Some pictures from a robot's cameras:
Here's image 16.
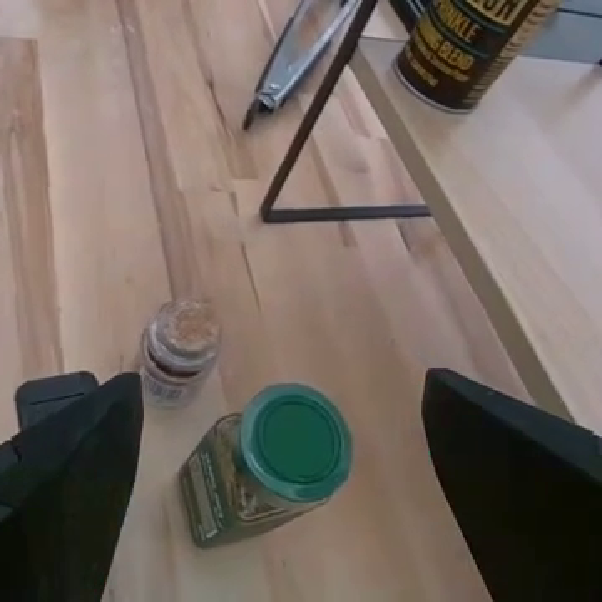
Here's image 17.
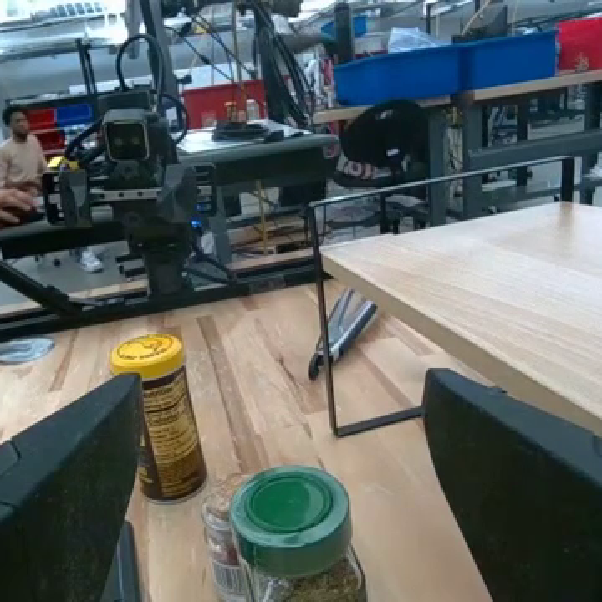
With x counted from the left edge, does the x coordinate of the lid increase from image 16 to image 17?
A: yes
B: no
B: no
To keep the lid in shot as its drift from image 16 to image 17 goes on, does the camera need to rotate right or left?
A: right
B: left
B: left
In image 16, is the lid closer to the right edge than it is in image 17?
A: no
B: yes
B: yes
